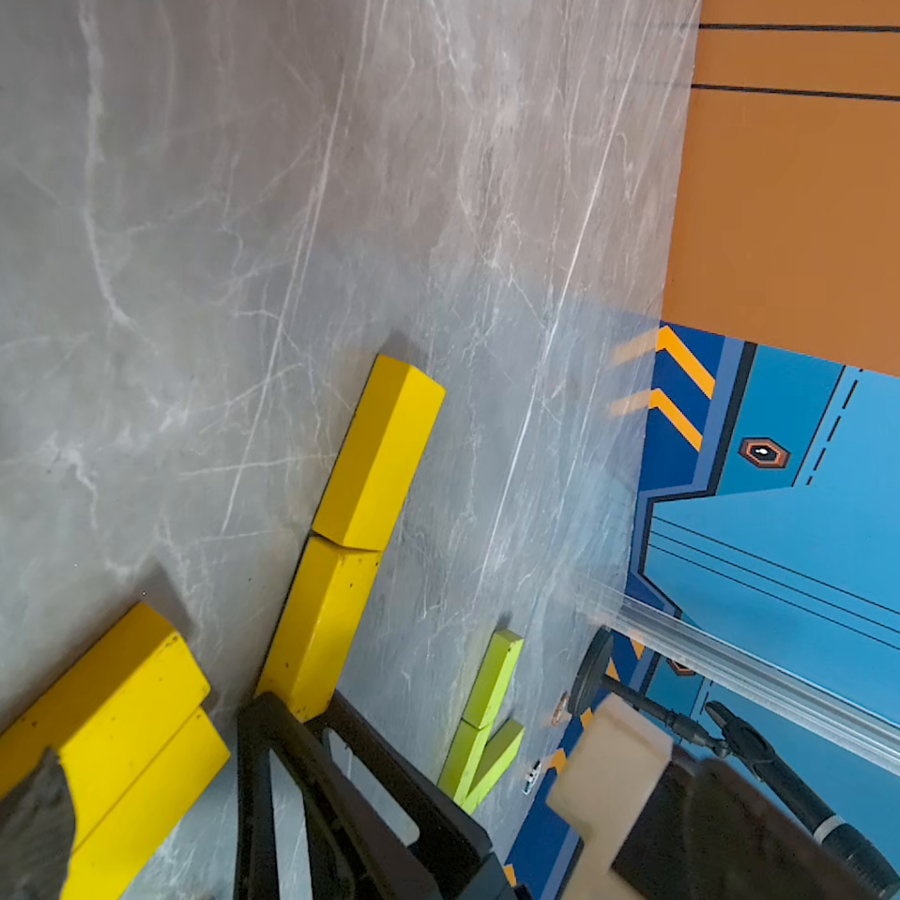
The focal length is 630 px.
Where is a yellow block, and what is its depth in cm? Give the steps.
Position in the image: (402, 399)
Edge pixels: (345, 546), (414, 368)
Apparent size = sqrt((414 - 345)**2 + (546 - 368)**2) = 191 px
True size ~ 6.0 cm
Distance = focal length * true size / apparent size = 630 * 6.0 / 191 = 19.8 cm
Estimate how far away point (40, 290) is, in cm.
11.6
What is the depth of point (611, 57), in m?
0.292
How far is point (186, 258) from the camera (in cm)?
13.9
